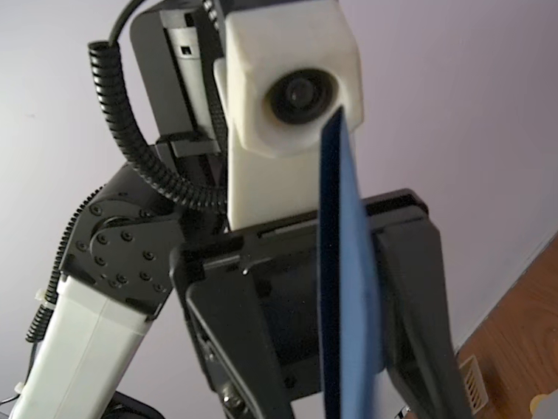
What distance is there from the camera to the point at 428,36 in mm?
669

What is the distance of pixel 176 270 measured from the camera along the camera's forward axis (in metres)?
0.194

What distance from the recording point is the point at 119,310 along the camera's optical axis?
0.304m

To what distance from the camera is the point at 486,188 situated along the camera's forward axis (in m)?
0.705

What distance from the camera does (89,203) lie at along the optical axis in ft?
0.973

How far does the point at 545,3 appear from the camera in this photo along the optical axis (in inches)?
25.83

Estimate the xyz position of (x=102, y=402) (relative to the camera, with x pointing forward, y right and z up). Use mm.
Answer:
(339, -121, -126)

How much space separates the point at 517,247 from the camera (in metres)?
0.723

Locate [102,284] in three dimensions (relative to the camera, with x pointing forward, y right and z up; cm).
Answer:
(29.8, -10.3, -4.3)

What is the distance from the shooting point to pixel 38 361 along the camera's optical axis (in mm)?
330

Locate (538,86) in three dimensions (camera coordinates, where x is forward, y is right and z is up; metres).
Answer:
(0.677, 0.355, 0.152)

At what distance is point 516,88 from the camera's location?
2.224 feet
